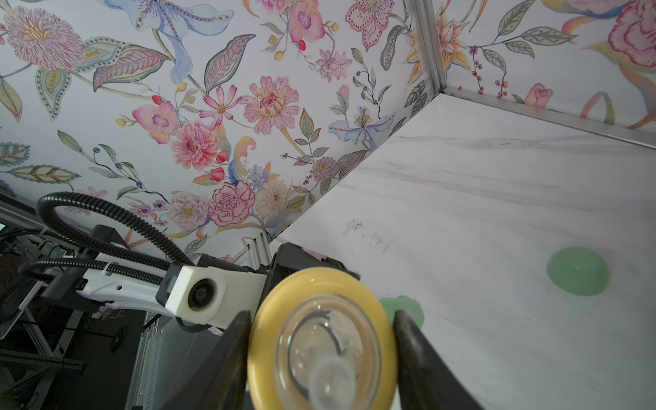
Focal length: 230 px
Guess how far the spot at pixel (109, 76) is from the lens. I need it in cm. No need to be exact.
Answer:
approximately 47 centimeters
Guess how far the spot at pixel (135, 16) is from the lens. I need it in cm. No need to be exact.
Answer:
approximately 44 centimeters
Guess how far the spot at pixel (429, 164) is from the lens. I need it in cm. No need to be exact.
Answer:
approximately 58 centimeters
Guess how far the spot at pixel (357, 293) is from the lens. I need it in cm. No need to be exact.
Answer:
approximately 8 centimeters
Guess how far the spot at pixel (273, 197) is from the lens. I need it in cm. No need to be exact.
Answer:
approximately 75 centimeters
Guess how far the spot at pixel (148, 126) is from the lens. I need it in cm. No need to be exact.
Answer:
approximately 53 centimeters
